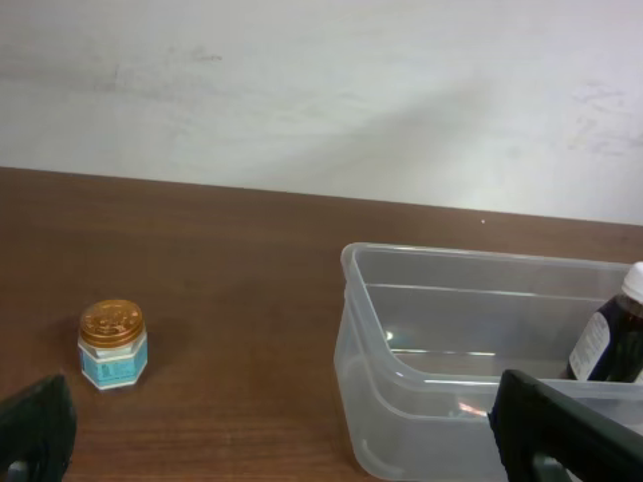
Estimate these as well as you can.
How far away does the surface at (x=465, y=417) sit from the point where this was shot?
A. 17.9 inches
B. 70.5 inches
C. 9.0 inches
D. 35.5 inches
C

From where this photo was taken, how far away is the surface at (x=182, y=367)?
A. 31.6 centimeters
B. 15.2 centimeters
A

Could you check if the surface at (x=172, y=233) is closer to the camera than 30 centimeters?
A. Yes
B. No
B

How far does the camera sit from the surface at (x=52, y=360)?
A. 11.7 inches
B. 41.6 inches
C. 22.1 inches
A

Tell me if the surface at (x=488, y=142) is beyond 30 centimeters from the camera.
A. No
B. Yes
B

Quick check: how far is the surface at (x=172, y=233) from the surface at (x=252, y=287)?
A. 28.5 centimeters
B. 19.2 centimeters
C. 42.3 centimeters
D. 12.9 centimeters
D

